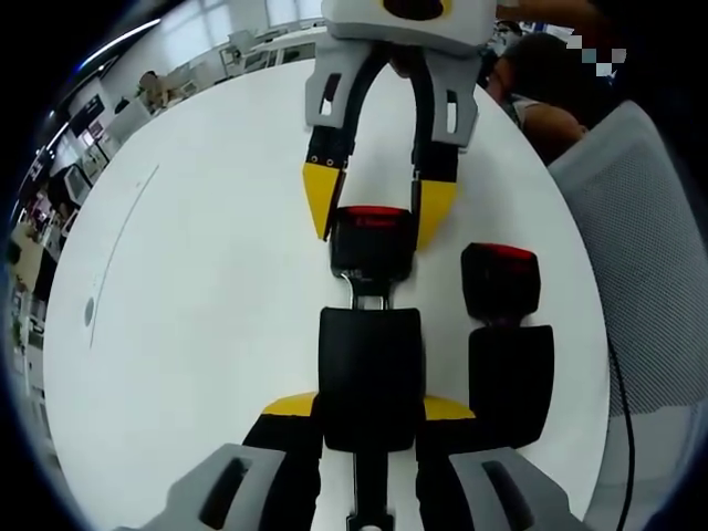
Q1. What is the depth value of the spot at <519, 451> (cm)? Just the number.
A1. 10.6

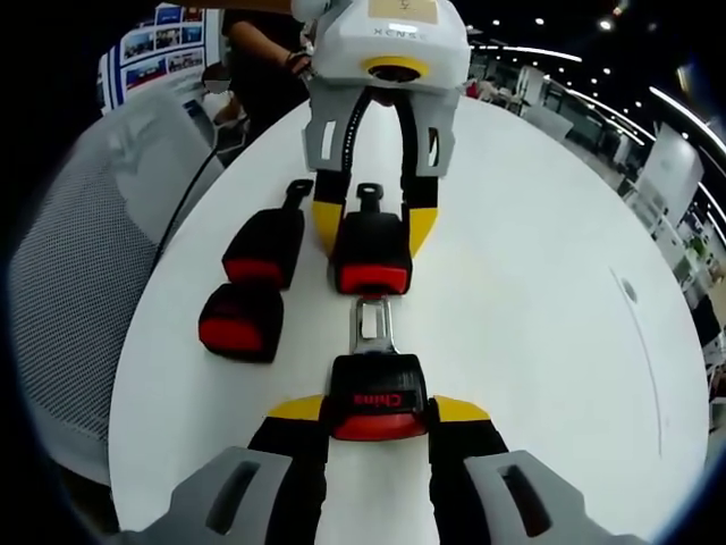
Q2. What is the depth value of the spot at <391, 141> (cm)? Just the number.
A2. 36.9

